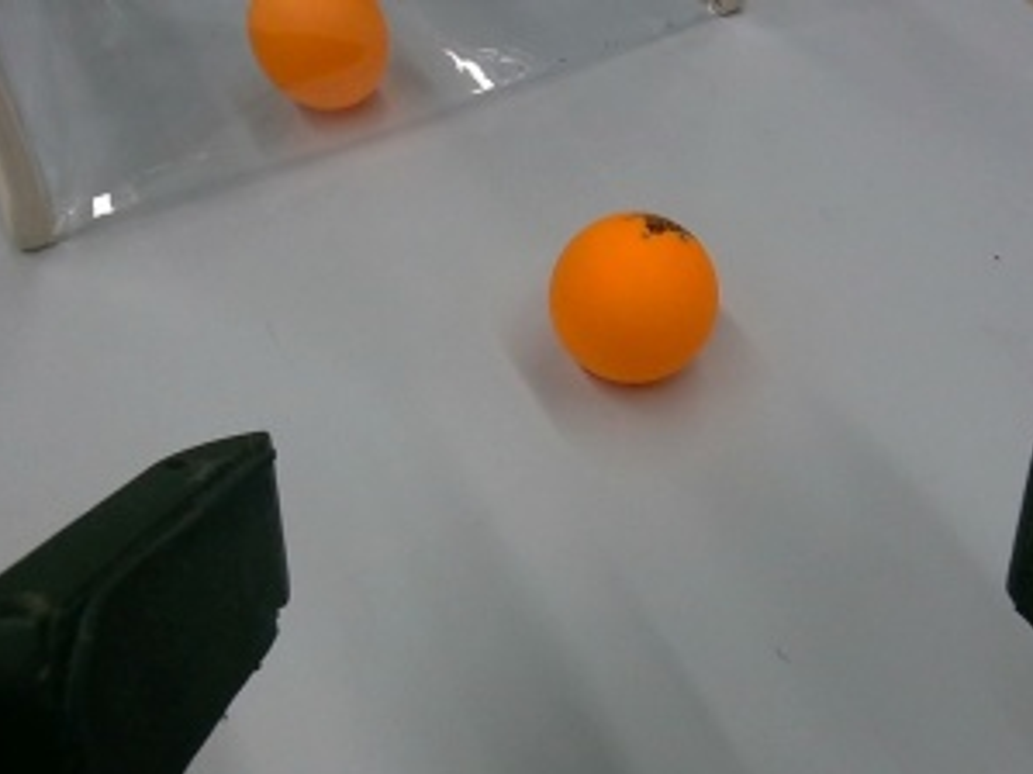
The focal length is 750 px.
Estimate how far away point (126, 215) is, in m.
0.214
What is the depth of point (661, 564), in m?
0.163
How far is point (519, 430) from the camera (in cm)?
18.0
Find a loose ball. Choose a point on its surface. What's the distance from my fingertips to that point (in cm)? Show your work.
Where the fingertips would meet: pixel (641, 457), depth ≈ 11.2 cm
Loose ball: pixel (633, 298), depth ≈ 16.2 cm
Ahead = object depth − fingertip depth = 16.2 − 11.2 = 5.0 cm
Right of the fingertips ≈ 0.2 cm
Down from the fingertips ≈ -3.1 cm
Total distance = √(ahead² + right² + down²) = √(5.0² + 0.2² + (-3.1)²) = 5.9 cm
